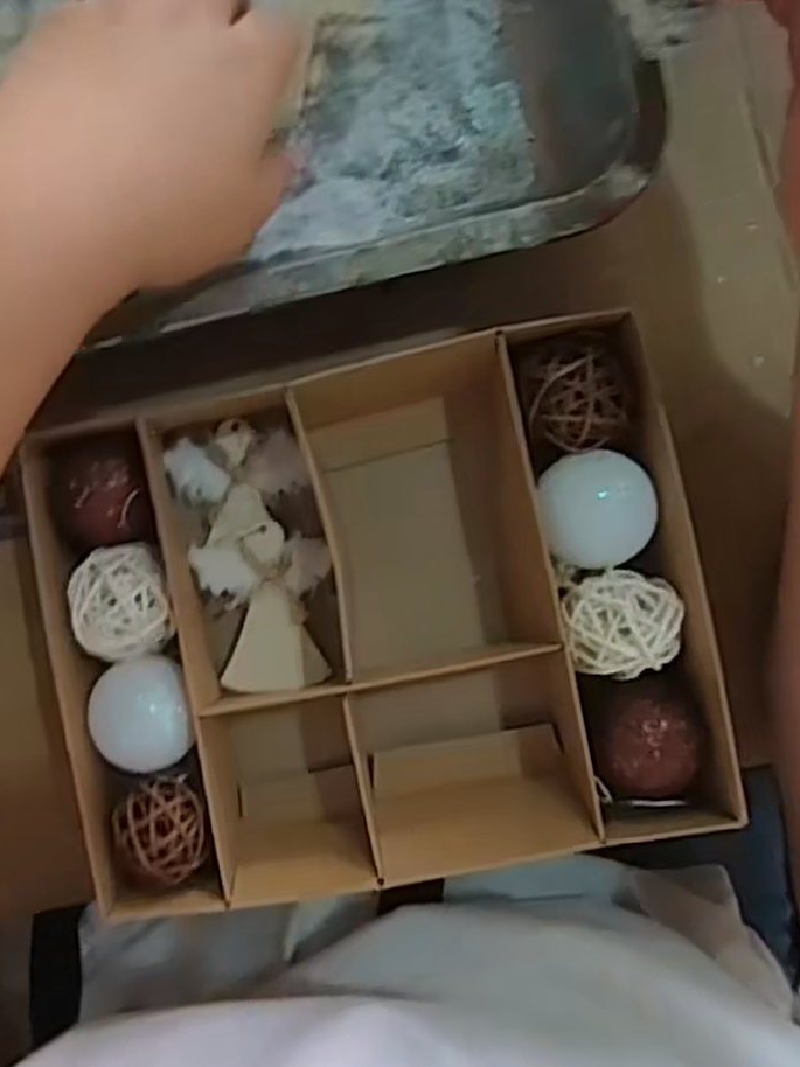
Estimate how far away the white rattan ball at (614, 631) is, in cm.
29.6
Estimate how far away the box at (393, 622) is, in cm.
31.1
